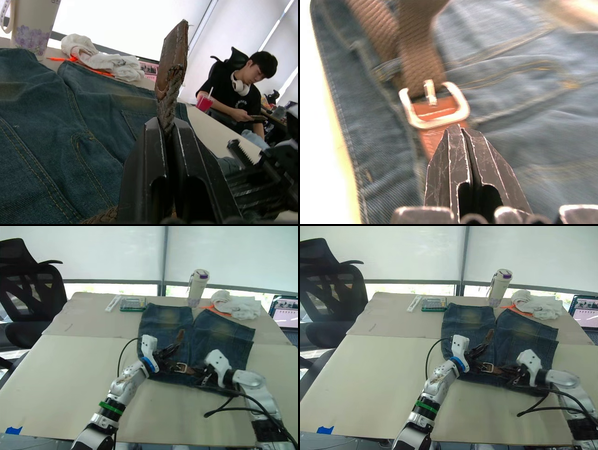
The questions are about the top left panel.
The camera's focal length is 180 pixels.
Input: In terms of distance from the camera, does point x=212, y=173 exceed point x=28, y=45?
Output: no
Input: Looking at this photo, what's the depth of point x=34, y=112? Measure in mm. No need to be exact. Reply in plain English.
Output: Relative to the camera, point x=34, y=112 sits at a depth of 235 mm.
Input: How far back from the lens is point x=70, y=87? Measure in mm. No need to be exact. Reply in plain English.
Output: From where the picture was taken, point x=70, y=87 is about 318 mm away.
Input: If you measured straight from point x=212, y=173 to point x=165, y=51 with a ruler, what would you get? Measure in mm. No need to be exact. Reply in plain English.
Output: Point x=212, y=173 and point x=165, y=51 sit about 64 mm from each other.
